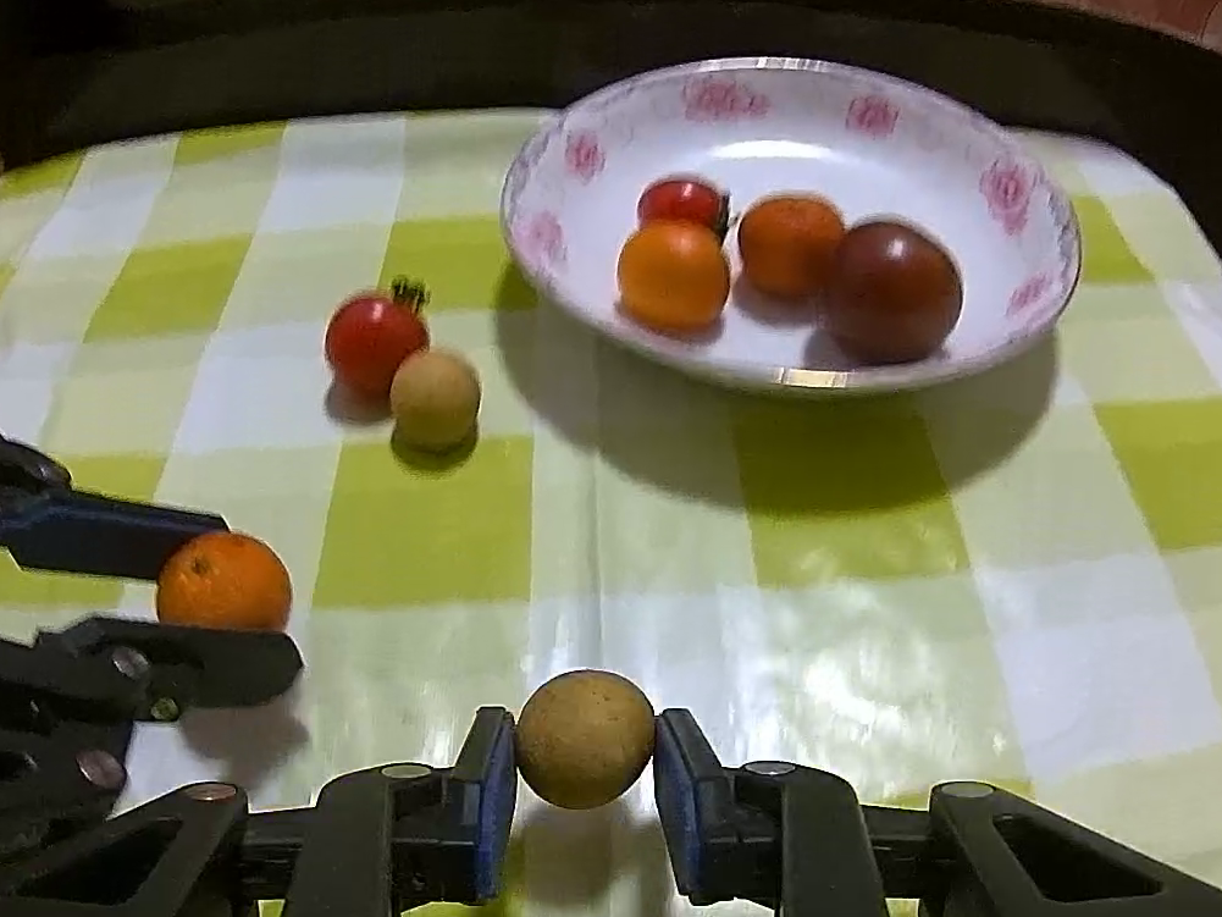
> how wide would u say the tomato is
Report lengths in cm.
~3.7 centimetres.
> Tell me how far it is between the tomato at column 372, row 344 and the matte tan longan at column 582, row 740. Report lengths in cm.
~15.4 centimetres.
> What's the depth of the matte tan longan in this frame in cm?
~13.6 centimetres.
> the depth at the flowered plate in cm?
~27.0 centimetres.
